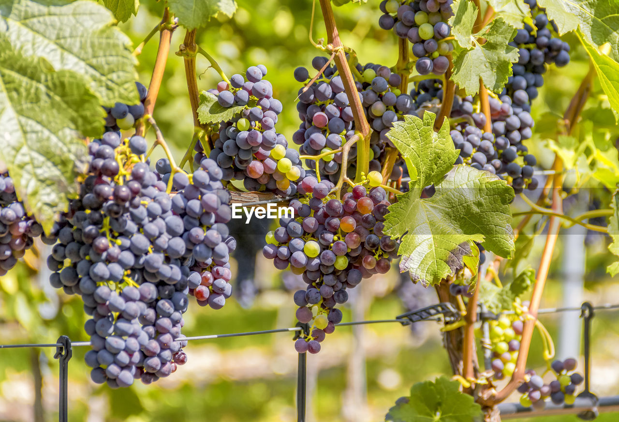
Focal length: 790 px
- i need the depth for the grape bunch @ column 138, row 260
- Estimated at 20.2 in.
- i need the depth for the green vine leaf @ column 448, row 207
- Estimated at 23.6 in.
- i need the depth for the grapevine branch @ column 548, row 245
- Estimated at 31.4 in.
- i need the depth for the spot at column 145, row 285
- Estimated at 20.3 in.
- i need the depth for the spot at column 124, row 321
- Estimated at 20.2 in.
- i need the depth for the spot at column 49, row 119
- Estimated at 19.2 in.
